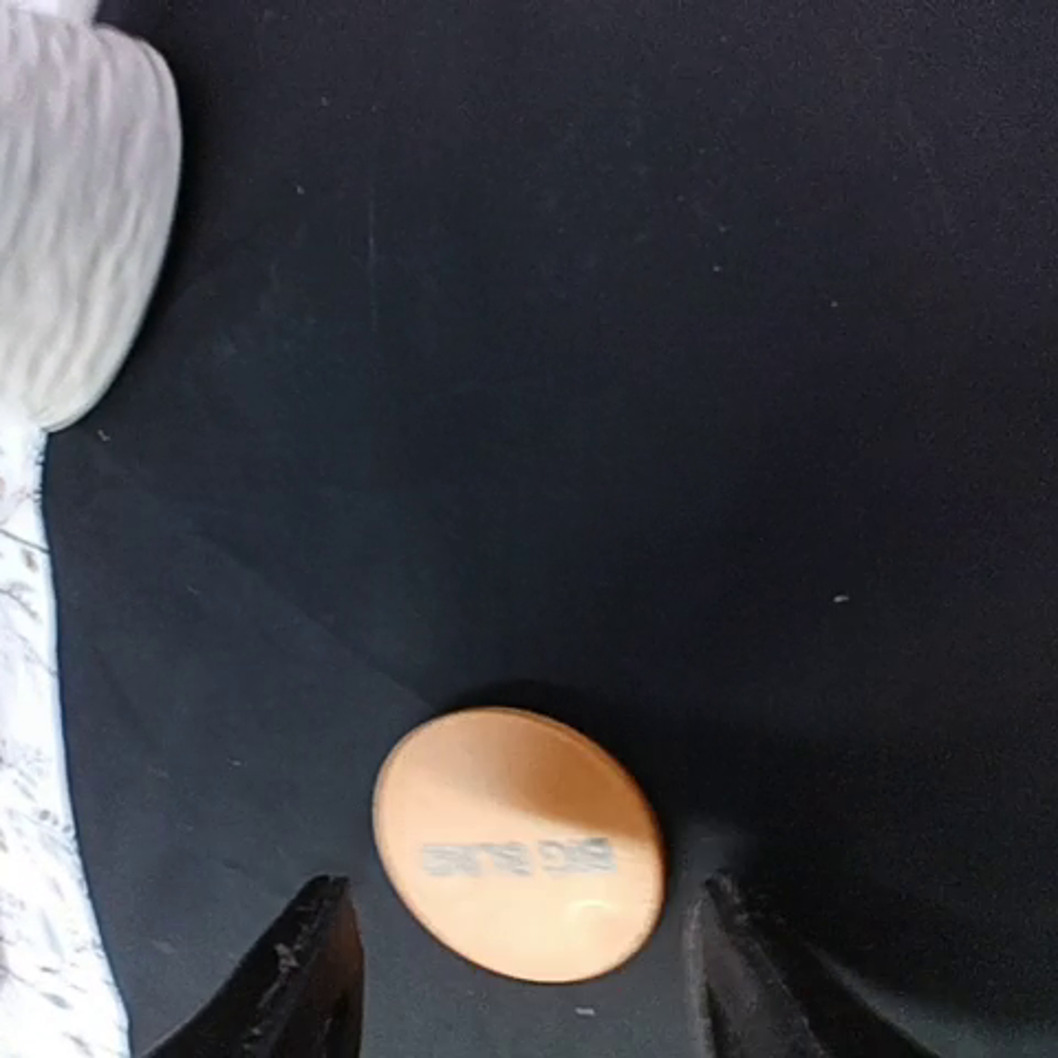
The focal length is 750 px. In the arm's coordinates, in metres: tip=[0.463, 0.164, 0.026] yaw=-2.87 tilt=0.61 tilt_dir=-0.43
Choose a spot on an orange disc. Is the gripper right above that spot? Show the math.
Orange disc: pixel (519, 838)
Where the gripper would land: (561, 873)
Offset right in the image ≈ -0.007 m
Offset up in the image ≈ 0.005 m
Image right, in the arm's axes = (cos(yaw), sin(yaw)) = (cos(-2.87), sin(-2.87)) = (-0.963, -0.268)
Image up, in the arm's axes = (-sin(yaw), cos(yaw)) = (0.268, -0.963)
Move = offset right × image right + offset up × image up = -0.007 × (-0.963, -0.268) + 0.005 × (0.268, -0.963) = (0.008, -0.003) m
New position = tip + move = (0.463, 0.164) + (0.008, -0.003) = (0.471, 0.161) m
Distance to move = √(0.008² + (-0.003)²) = 0.009 m
Lined up (within 0.02 m)? 0.009 < 0.02, so yes
